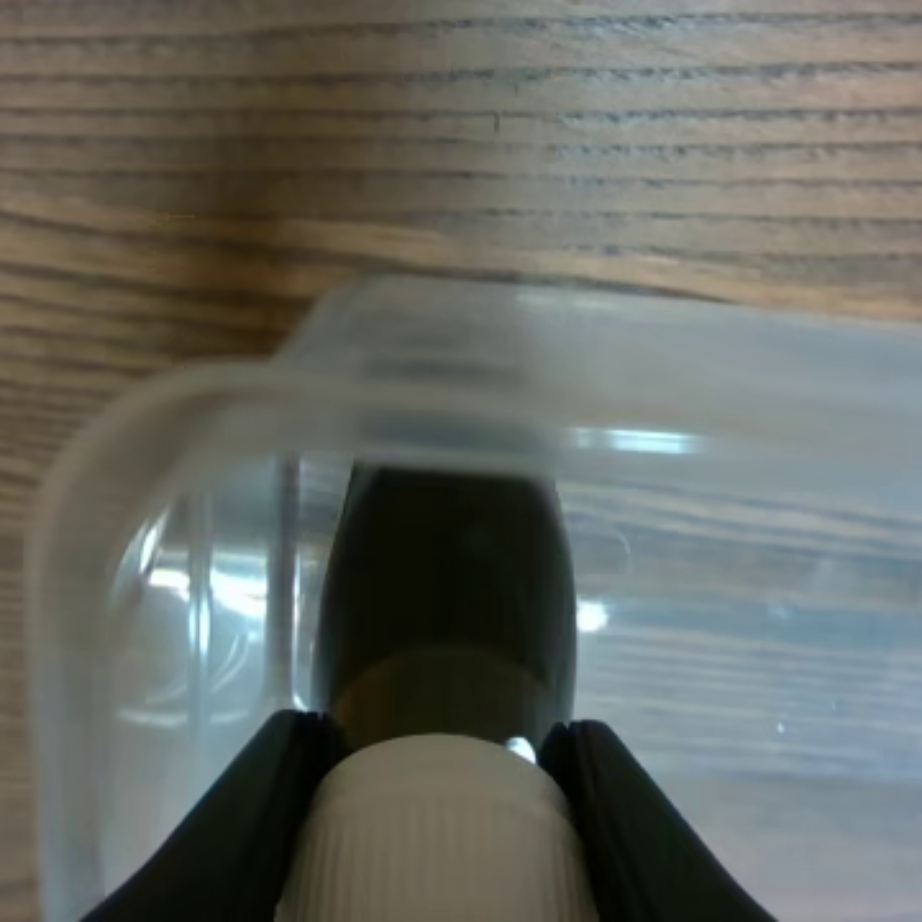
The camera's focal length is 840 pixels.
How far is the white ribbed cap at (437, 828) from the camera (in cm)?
7.5
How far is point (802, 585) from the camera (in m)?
0.187
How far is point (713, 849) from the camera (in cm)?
22.0
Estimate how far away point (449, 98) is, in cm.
14.6
